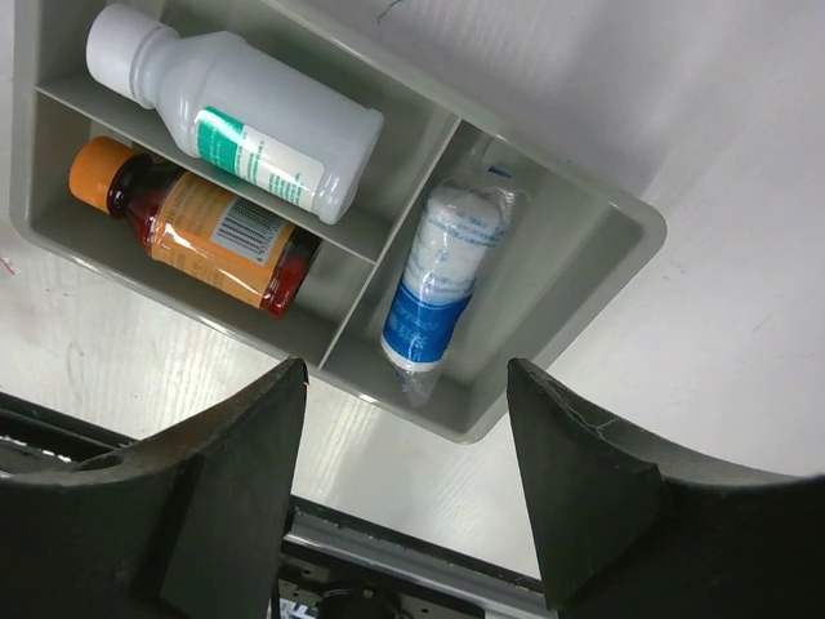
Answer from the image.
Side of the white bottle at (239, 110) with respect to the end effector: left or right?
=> left
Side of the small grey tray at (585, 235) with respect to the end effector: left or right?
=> right
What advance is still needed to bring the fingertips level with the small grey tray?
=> 8.4cm
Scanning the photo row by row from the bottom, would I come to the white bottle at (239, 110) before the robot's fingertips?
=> no
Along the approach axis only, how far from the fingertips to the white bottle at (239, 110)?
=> 7.6cm
